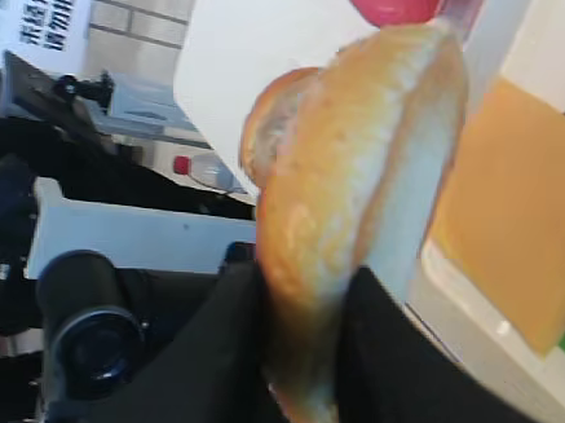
Where in the image can you see the cheese?
(537, 203)
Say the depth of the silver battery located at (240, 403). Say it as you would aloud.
Not in this picture
Based on this photo, what's the distance between the spot at (190, 181) and the spot at (281, 192)? Say it as you would aloud.
One hundred twenty centimetres
